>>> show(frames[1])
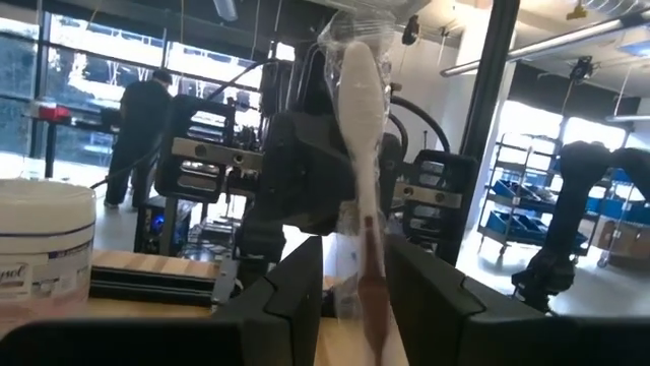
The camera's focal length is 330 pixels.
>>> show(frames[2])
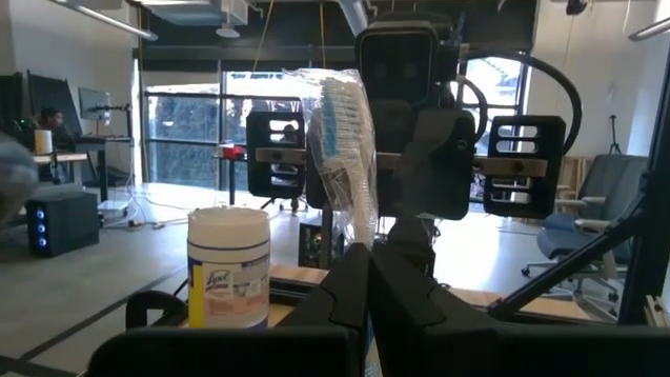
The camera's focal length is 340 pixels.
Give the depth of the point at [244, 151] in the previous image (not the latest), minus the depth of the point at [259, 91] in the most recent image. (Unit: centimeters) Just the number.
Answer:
-465
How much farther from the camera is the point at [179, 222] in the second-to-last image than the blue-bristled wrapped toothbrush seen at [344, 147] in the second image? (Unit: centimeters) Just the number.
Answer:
193
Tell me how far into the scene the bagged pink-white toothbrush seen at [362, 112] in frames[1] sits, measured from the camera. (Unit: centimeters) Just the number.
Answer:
11
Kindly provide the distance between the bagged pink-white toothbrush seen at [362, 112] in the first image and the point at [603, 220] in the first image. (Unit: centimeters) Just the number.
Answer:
583
